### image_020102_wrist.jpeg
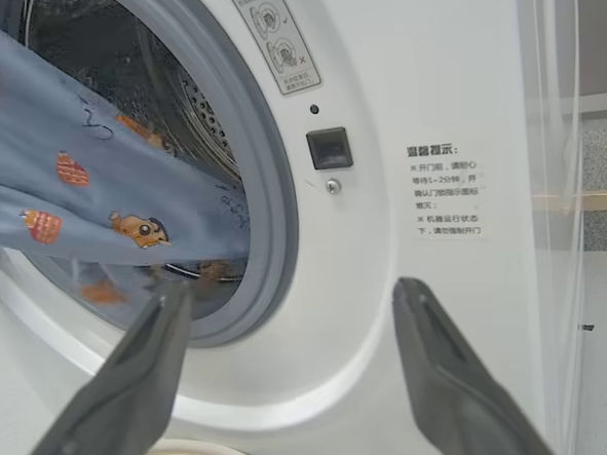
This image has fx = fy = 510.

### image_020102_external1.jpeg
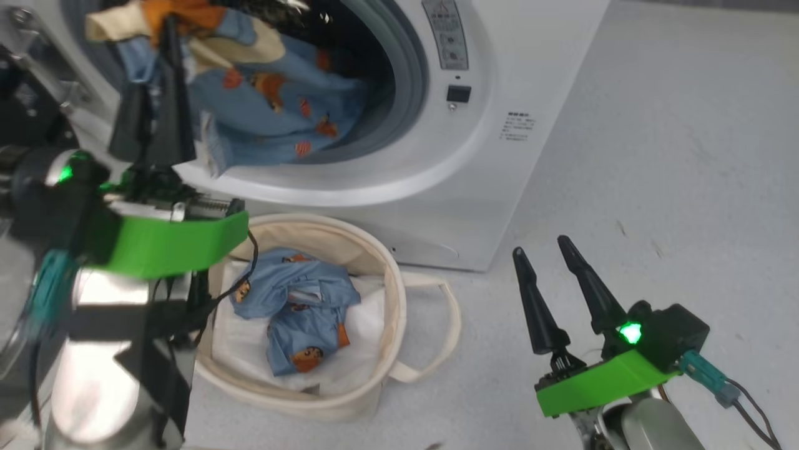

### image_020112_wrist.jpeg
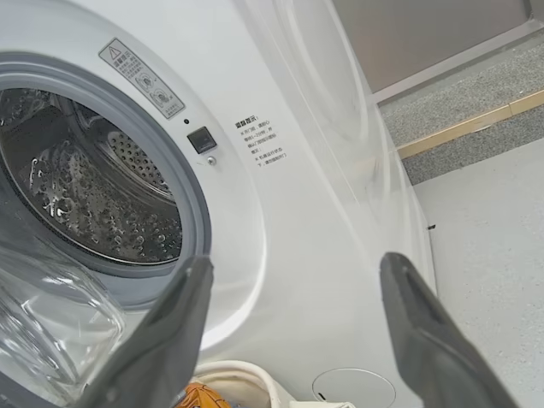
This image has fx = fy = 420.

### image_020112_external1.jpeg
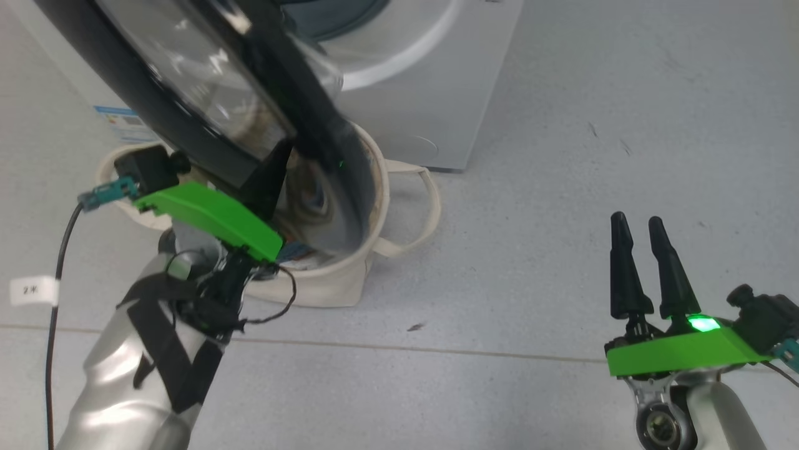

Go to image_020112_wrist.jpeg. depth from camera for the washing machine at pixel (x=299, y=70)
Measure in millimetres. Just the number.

417

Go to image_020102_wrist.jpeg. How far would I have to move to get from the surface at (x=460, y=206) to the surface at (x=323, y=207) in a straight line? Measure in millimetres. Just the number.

87

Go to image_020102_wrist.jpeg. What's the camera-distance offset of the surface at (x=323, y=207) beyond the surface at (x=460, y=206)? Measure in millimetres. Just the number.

61

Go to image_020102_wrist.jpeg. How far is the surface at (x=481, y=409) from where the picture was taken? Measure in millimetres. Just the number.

73

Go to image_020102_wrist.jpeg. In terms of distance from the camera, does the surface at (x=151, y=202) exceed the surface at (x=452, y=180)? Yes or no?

Yes.

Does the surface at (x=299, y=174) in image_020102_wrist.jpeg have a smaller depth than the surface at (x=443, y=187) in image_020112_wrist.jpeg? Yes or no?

Yes.

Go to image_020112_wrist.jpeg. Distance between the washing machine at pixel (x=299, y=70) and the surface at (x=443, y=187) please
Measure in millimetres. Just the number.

711

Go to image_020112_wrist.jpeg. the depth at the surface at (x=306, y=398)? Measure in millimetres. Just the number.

591

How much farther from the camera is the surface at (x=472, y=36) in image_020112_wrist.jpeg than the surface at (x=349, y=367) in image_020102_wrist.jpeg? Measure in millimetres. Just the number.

831

